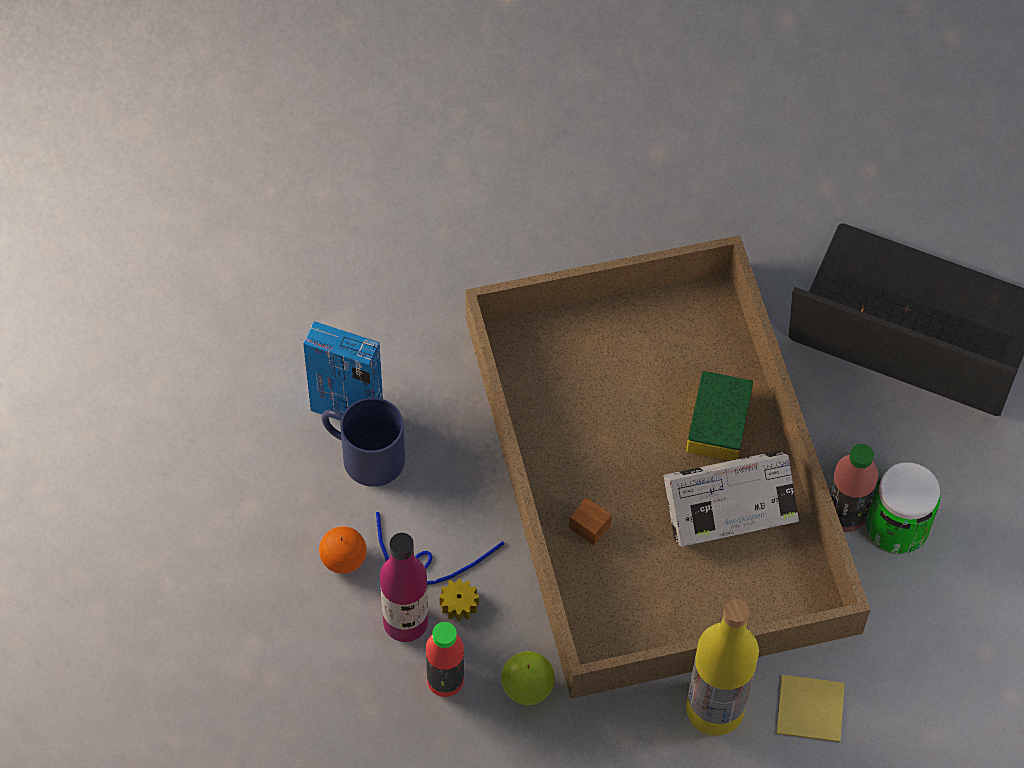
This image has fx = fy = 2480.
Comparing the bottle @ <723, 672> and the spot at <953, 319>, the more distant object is the spot at <953, 319>.
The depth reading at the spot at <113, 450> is 3.41 m.
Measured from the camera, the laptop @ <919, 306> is 3.53 m away.
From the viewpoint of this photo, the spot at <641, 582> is 3.31 m away.
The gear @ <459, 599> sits 3.28 m from the camera.
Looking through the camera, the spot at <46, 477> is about 3.38 m away.
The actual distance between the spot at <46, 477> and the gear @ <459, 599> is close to 0.60 m.
